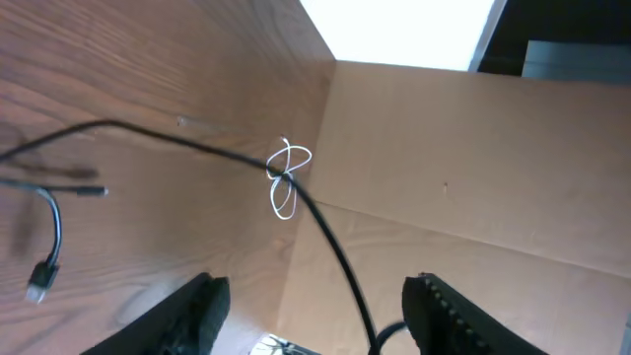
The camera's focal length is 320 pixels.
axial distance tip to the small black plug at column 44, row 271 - 15.3 cm.
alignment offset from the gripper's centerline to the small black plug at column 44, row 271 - 25.1 cm to the left, 13.4 cm down.
